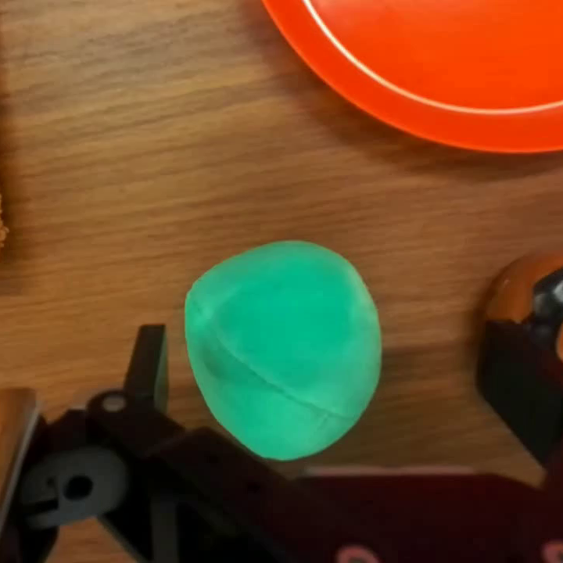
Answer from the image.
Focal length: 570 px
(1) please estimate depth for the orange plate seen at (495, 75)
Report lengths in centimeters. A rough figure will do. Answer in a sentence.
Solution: Measured from the camera, the orange plate seen at (495, 75) is 20 centimeters away.
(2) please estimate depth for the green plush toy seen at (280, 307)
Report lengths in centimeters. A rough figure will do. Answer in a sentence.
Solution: Measured from the camera, the green plush toy seen at (280, 307) is 17 centimeters away.
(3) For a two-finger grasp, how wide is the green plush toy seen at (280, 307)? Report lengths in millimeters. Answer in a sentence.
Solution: From the image, the width of the green plush toy seen at (280, 307) is estimated at 60 millimeters.
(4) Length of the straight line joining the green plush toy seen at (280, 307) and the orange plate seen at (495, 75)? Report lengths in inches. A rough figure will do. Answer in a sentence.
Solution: The straight-line distance between the green plush toy seen at (280, 307) and the orange plate seen at (495, 75) is 4 inches.
